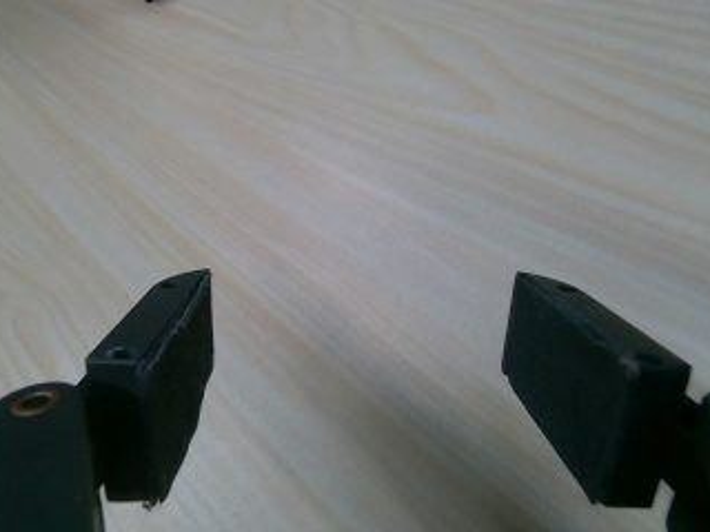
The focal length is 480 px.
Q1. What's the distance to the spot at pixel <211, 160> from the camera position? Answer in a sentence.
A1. It's about 189 millimetres away.

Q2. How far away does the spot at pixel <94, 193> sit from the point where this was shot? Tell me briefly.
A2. Around 196 millimetres.

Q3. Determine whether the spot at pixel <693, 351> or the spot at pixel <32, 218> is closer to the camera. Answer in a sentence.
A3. It's the spot at pixel <693, 351>.

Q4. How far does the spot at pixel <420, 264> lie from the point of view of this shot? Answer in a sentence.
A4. The camera is 148 millimetres from the spot at pixel <420, 264>.

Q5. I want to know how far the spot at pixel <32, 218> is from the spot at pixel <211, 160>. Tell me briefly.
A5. Around 86 millimetres, point to point.

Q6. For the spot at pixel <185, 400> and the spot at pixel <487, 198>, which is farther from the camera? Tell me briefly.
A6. Farther: the spot at pixel <487, 198>

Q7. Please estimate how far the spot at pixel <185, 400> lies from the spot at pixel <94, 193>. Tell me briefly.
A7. About 153 millimetres apart.

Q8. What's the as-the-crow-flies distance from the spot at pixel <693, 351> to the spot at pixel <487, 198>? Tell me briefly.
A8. Looks like 66 millimetres.

